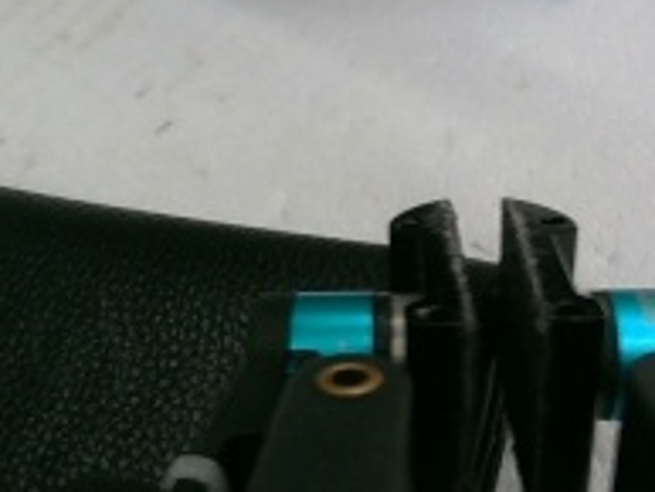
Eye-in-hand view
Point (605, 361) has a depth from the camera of 3.2 inches.
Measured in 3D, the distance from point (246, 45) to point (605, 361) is 5.5 inches.
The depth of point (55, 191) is 7.2 inches.
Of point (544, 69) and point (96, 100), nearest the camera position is point (544, 69).
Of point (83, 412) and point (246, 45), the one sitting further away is point (246, 45).
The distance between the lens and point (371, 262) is 4.8 inches.
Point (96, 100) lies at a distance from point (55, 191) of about 1.1 inches.
